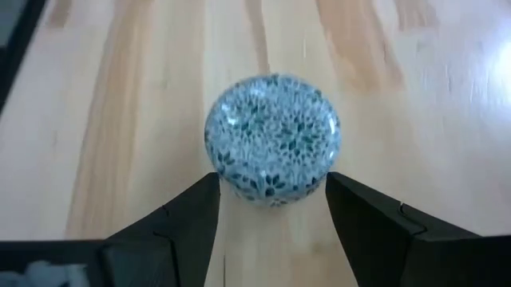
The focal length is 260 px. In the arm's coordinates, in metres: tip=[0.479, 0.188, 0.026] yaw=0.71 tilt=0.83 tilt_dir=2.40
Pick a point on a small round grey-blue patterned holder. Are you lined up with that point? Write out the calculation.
Small round grey-blue patterned holder: pixel (271, 135)
Where the gripper would land, going straight down: (279, 188)
Error right in the picture ≈ -0.002 m
Error up in the picture ≈ 0.013 m
Picture right, in the arm's axes = (cos(yaw), sin(yaw)) = (cos(0.71), sin(0.71)) = (0.758, 0.652)
Picture up, in the arm's axes = (-sin(yaw), cos(yaw)) = (-0.652, 0.758)
Move = error right * picture right + error up * picture up = -0.002 * (0.758, 0.652) + 0.013 * (-0.652, 0.758) = (-0.010, 0.009) m
Target = tip + move = (0.479, 0.188) + (-0.010, 0.009) = (0.469, 0.197) m
Length of the move = sqrt((-0.010)^2 + 0.009^2) = 0.013 m
Lined up (within 0.02 m)? 0.013 < 0.02, so yes
